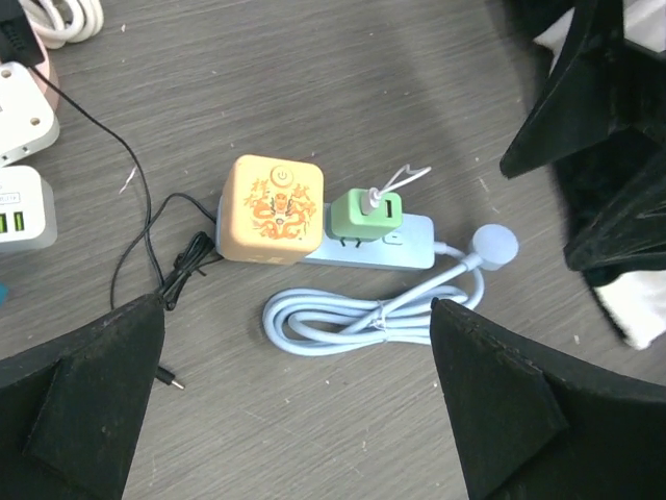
**Question:** The spot at pixel (478, 427) is less than 6 centimetres from camera, true? Format: JSON
**Answer:** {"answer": false}

**Question:** does the spot at pixel (605, 432) sit closer to the lens than the spot at pixel (450, 376) does
Format: JSON
**Answer:** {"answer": true}

**Question:** Could you estimate how far the spot at pixel (602, 277) is from the camera in cm? Round it. Format: JSON
**Answer:** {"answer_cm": 44}

**Question:** Distance from the spot at pixel (568, 472) to the spot at pixel (577, 420) in cm? Round it. Format: JSON
**Answer:** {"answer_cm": 1}

**Question:** Which sits further from the lens, the spot at pixel (623, 107) or the spot at pixel (568, 472)? Format: JSON
**Answer:** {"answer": "spot at pixel (623, 107)"}

**Question:** I'd like the distance from the camera to the spot at pixel (577, 420). (in cm) Round it. Format: JSON
**Answer:** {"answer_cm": 7}

**Question:** What is the direct line distance between the spot at pixel (605, 432) and the spot at pixel (602, 277) in cm? Round it. Format: JSON
**Answer:** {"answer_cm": 43}

